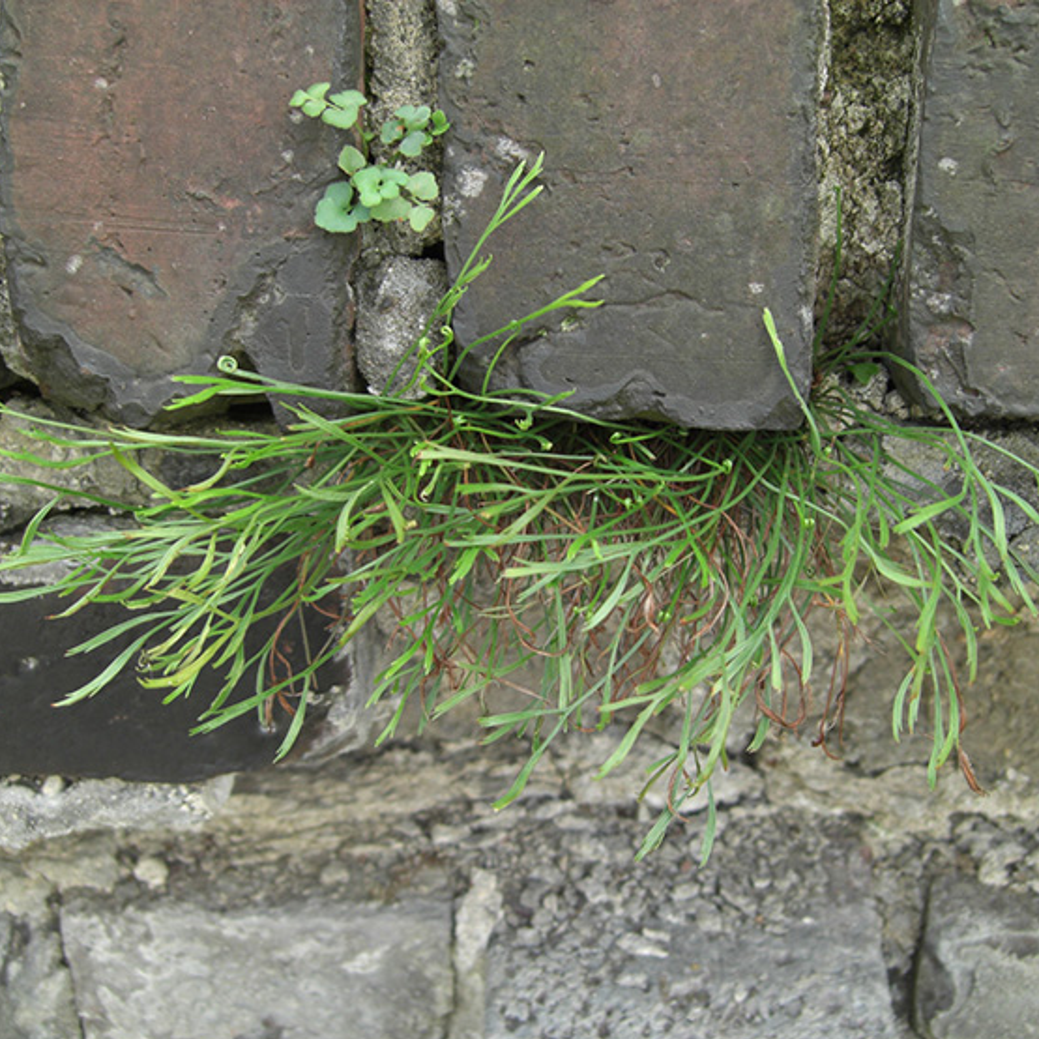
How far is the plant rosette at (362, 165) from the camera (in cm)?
32.6
